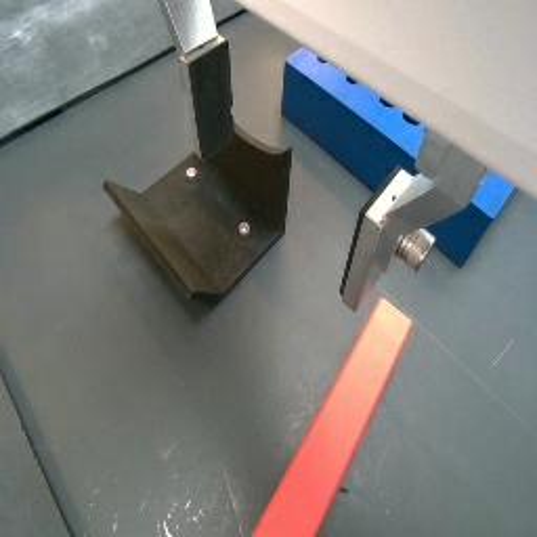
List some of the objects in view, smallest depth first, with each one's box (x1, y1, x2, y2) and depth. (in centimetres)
red bar: [254, 298, 411, 537]; 17.2 cm
black plastic bracket: [103, 126, 292, 298]; 29.8 cm
blue block with holes: [283, 48, 514, 266]; 30.4 cm

